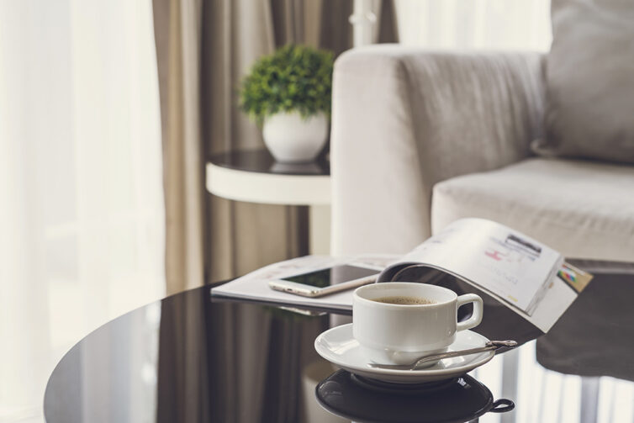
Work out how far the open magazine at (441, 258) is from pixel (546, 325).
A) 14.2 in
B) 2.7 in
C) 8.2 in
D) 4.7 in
D
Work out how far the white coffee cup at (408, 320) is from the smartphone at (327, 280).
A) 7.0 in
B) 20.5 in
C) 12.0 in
C
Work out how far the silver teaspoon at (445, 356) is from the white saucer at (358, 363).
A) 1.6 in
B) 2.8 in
B
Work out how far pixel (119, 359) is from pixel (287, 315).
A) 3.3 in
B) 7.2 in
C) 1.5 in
B
